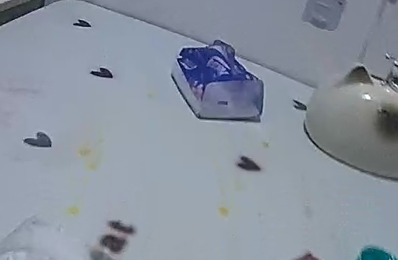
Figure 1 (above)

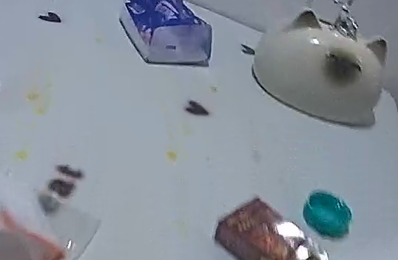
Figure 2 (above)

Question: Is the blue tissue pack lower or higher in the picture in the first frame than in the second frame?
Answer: lower

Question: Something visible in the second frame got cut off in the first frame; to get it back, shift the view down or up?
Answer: down

